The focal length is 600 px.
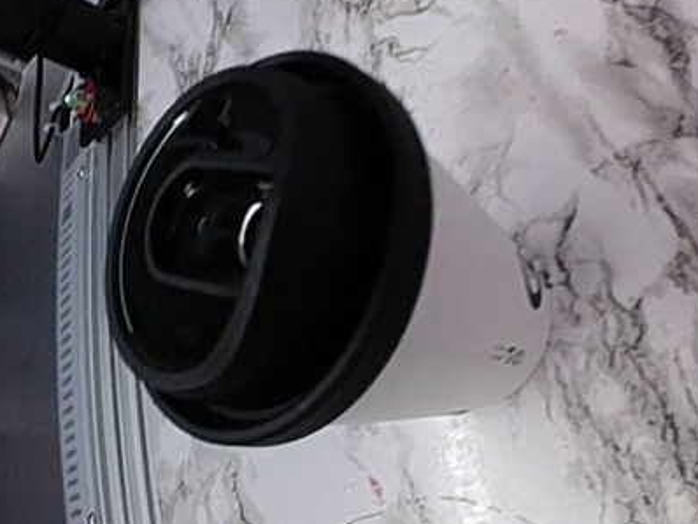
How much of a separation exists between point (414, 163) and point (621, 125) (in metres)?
0.123

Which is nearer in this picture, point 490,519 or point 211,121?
point 211,121

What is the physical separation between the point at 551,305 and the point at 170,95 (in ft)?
1.020

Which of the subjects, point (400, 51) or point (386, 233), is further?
point (400, 51)

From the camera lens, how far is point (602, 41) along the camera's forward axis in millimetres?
204

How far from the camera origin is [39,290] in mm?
474

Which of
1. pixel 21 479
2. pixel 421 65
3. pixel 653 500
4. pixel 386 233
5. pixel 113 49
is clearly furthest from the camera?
pixel 113 49

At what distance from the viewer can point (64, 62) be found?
0.467 meters

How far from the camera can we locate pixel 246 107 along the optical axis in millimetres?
120

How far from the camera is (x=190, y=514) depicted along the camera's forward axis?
282mm

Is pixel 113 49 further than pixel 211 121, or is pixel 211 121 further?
pixel 113 49

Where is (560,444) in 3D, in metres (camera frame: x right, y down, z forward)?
(0.068, 0.058, 0.180)

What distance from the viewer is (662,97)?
185 millimetres

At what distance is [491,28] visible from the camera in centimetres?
23.9

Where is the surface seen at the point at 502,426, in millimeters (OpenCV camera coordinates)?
(52, 55, 194)

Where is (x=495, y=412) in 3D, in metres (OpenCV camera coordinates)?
(0.050, 0.051, 0.198)

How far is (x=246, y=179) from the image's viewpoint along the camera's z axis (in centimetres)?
11.2

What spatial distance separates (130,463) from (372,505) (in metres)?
0.177

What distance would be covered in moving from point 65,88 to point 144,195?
20.73 inches

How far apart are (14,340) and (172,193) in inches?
18.29

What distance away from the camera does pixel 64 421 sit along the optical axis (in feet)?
1.291

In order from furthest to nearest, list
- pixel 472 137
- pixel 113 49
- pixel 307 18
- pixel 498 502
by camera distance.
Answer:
pixel 113 49 > pixel 307 18 > pixel 472 137 > pixel 498 502

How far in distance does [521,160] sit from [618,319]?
2.76 inches
